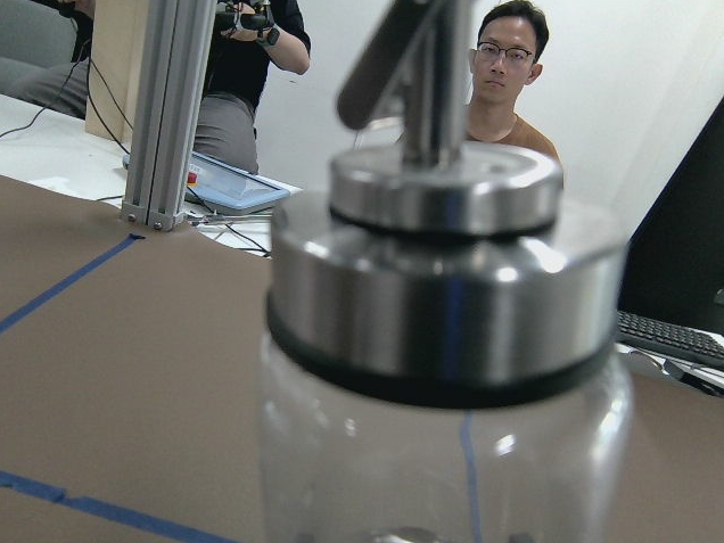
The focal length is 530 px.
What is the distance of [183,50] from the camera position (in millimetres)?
558

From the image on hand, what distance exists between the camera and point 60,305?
464 mm

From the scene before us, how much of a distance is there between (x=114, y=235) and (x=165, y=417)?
0.990ft

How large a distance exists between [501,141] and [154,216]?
1.135 m

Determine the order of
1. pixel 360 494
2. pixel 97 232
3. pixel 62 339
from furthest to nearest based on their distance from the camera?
pixel 97 232 > pixel 62 339 > pixel 360 494

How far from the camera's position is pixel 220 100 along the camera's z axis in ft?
5.054

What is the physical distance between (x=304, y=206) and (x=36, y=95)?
4.257 feet

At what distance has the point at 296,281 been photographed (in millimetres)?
340

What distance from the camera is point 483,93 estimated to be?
1431 mm

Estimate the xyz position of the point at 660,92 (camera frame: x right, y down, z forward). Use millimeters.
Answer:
(1296, -776, 2270)

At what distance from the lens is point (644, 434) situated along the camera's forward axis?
0.558 m

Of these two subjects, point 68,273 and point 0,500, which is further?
point 68,273

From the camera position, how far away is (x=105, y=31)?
1170 millimetres

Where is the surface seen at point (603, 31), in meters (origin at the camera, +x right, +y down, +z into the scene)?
(1.024, -1.018, 2.217)

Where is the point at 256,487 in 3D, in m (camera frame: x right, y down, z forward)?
(-0.070, 0.144, 0.351)

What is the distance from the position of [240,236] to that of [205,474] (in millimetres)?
608

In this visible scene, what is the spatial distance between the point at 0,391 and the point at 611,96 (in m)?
2.509

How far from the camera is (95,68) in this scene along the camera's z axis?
47.13 inches

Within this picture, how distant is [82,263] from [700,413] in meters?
0.728

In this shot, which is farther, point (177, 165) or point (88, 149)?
point (88, 149)

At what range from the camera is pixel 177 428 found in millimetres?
377

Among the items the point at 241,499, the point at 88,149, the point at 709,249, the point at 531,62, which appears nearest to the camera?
the point at 241,499

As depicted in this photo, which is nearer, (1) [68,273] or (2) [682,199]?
(1) [68,273]
